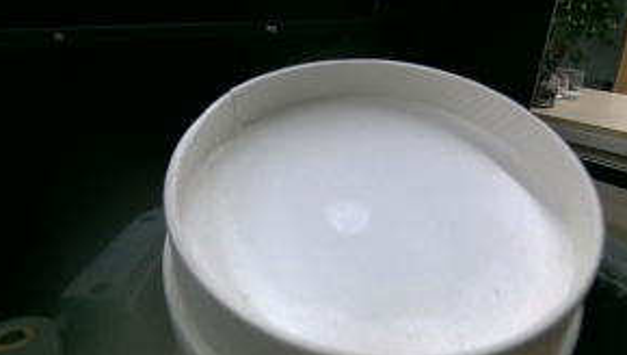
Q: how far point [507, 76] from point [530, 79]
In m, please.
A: roughly 0.059 metres
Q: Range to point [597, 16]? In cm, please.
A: roughly 411.0 centimetres
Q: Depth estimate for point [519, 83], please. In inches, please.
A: roughly 46.9 inches
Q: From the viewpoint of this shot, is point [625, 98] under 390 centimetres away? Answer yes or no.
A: yes
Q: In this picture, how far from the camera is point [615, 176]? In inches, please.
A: roughly 40.8 inches
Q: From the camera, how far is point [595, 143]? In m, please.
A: roughly 1.392 metres
